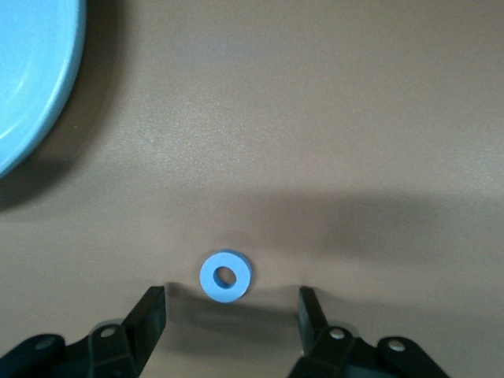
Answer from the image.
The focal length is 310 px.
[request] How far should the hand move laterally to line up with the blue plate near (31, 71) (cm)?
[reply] left by 10.0 cm
